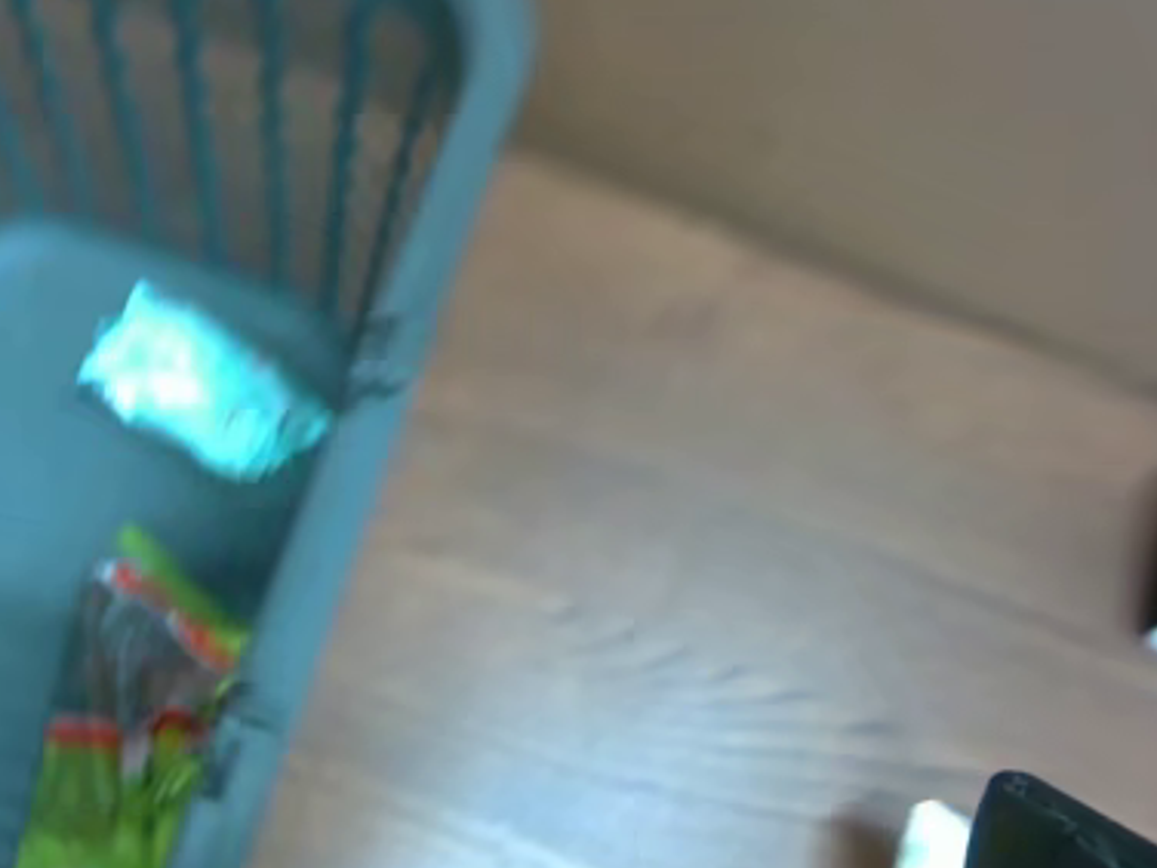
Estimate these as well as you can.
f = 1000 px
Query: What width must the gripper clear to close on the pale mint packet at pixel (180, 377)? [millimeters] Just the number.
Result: 59
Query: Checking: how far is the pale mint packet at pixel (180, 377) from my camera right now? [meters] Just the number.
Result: 0.483
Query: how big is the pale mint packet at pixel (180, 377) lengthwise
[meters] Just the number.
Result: 0.111
